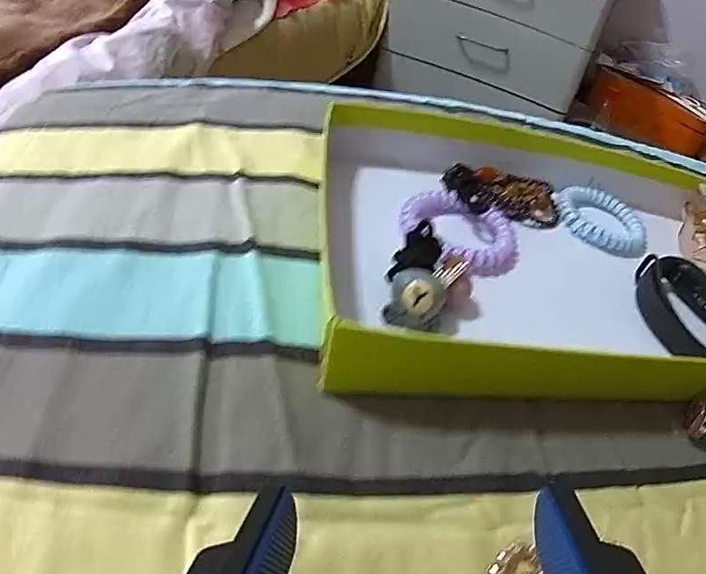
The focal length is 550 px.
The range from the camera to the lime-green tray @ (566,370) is seven inches.
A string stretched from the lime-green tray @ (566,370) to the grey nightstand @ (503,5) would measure thirty-six inches.
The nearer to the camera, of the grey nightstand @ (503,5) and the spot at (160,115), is the spot at (160,115).
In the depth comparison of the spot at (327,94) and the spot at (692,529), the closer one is the spot at (692,529).
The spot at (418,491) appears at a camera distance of six inches.
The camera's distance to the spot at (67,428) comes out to six inches.
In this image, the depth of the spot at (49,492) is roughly six inches.
